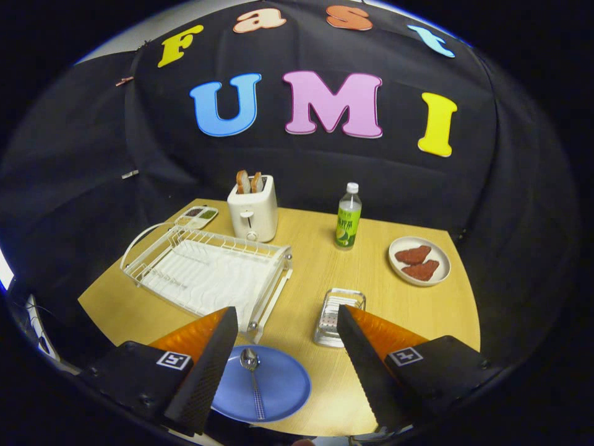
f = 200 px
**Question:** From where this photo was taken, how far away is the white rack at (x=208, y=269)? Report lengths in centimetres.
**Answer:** 49.3 cm

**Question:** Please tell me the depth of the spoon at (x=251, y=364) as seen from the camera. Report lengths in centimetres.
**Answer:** 25.8 cm

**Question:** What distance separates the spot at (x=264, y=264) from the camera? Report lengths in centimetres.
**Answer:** 50.6 cm

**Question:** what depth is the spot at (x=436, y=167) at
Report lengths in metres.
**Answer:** 0.623 m

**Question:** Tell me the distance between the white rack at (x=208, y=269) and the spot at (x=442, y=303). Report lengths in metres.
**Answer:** 0.615 m

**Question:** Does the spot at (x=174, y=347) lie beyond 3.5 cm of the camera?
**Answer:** yep

